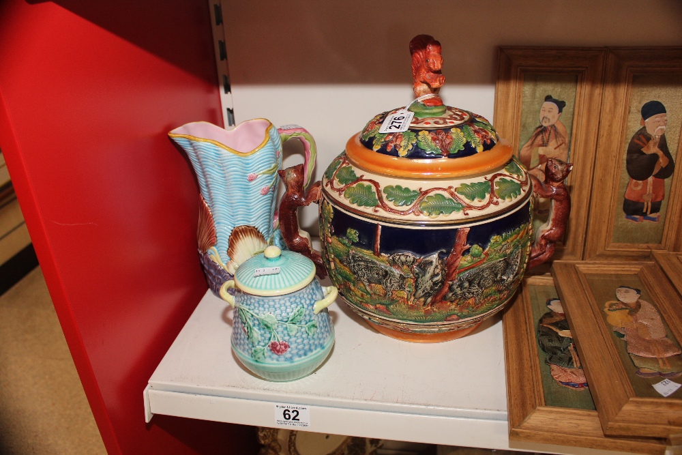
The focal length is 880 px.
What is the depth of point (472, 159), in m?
0.913
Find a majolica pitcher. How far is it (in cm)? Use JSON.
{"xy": [238, 188], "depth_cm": 103.9}
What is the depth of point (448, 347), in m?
1.016
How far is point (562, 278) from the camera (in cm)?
106.9
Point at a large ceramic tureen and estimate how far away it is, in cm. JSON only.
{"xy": [426, 215], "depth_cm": 88.6}
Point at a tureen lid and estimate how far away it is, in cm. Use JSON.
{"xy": [426, 162], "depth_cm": 90.5}
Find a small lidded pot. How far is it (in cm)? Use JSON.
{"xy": [280, 316], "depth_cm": 92.9}
